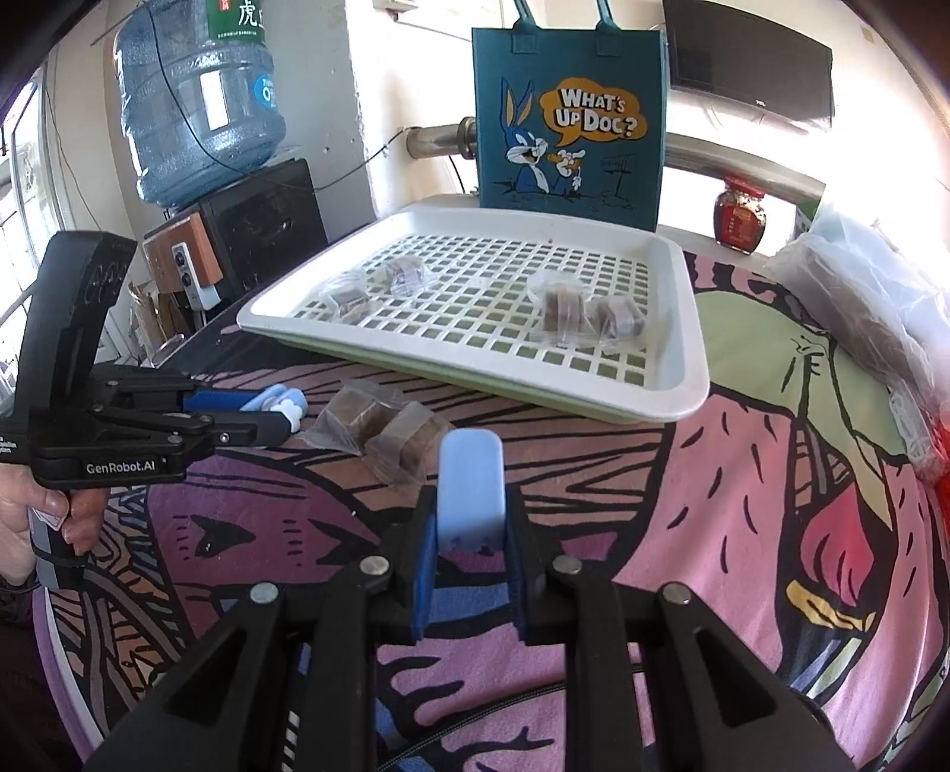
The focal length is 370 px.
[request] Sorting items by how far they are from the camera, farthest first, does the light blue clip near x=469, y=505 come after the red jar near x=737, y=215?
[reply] Yes
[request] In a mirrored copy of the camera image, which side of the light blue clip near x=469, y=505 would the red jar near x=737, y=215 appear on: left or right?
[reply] Left
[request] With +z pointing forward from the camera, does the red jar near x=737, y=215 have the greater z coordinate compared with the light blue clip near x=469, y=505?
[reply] Yes
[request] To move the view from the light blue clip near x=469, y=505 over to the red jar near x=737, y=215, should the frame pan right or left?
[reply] Right
